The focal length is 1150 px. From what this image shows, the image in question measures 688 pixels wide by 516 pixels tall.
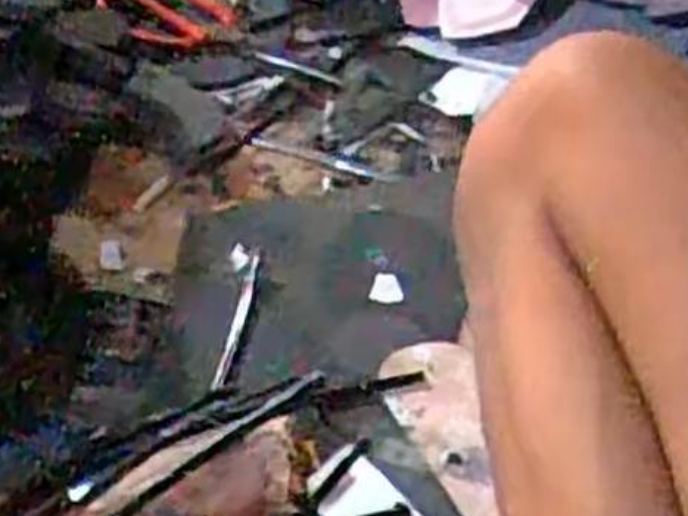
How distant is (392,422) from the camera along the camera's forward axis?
0.645 meters

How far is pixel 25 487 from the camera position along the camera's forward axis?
0.562m

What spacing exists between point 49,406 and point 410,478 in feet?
0.638

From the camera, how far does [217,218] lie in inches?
30.51

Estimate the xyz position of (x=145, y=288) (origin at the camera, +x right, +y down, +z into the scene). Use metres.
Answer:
(-0.127, 0.019, 0.730)

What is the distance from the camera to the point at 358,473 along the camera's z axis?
2.051 feet

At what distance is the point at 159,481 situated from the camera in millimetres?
563

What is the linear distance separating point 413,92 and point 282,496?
1.332ft

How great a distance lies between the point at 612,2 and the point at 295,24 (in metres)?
0.270

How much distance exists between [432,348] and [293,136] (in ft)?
0.781

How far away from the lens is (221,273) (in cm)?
73.8

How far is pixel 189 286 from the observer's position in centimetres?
73.6

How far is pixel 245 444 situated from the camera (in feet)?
1.866

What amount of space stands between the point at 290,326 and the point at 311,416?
0.258 feet

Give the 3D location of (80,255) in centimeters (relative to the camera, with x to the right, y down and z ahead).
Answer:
(-16.6, -0.2, 72.0)

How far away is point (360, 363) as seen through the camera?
2.240 feet

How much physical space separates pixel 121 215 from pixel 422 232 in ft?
0.658

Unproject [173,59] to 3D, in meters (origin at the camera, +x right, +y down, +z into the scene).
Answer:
(-0.129, -0.149, 0.852)
